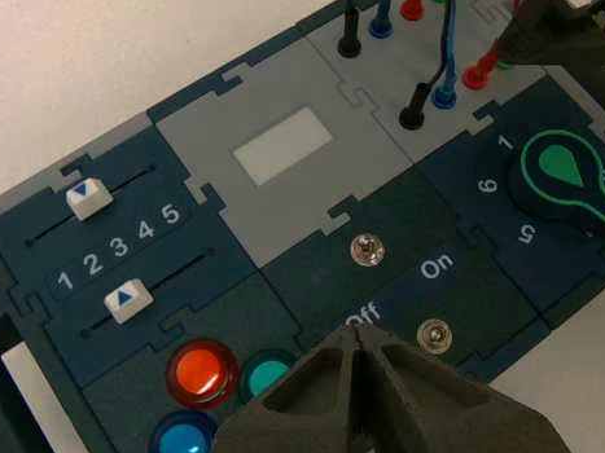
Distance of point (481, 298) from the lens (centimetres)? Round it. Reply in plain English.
Depth: 27 centimetres.

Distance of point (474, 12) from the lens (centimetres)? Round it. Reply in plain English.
Depth: 33 centimetres.

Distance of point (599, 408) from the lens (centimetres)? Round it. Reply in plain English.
Depth: 34 centimetres.

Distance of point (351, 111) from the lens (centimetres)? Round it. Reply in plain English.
Depth: 31 centimetres.

